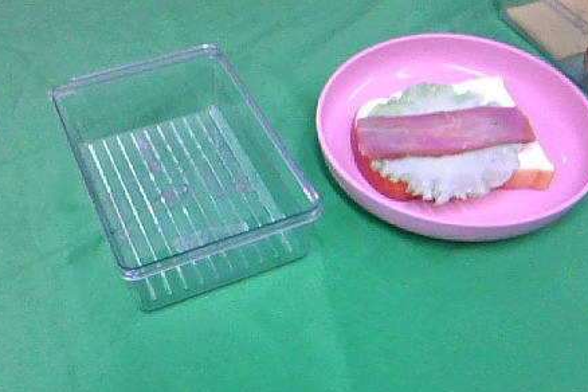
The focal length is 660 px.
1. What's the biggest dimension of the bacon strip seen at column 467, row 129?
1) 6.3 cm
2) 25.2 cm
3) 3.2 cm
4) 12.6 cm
4
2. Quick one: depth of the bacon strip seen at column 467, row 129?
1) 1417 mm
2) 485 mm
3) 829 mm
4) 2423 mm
2
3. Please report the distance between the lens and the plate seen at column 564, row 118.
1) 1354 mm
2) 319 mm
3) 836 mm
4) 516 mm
4
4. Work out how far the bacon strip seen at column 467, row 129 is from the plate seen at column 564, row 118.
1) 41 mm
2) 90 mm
2
